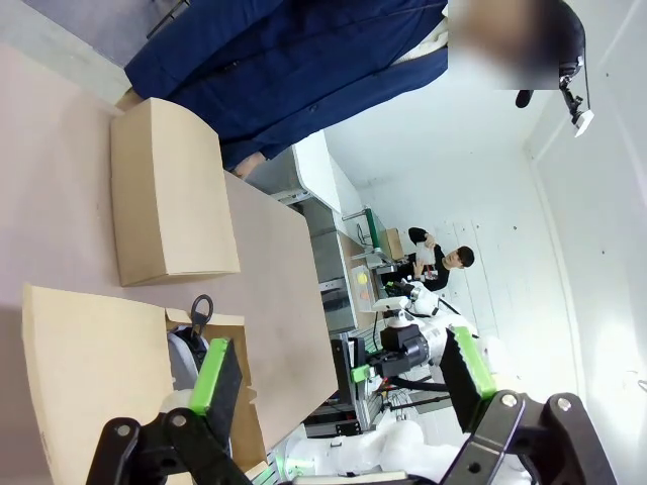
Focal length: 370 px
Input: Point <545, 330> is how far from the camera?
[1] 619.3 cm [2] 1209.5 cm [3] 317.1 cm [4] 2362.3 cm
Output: [3] 317.1 cm
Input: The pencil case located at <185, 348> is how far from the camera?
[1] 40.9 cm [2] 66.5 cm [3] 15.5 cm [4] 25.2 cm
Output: [1] 40.9 cm
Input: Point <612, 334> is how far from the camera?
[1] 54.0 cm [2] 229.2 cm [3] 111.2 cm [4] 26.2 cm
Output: [2] 229.2 cm
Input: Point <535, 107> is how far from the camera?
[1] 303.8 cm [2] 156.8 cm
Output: [1] 303.8 cm
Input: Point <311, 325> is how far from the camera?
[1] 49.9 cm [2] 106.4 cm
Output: [2] 106.4 cm
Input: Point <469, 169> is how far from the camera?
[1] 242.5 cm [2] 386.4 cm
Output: [2] 386.4 cm
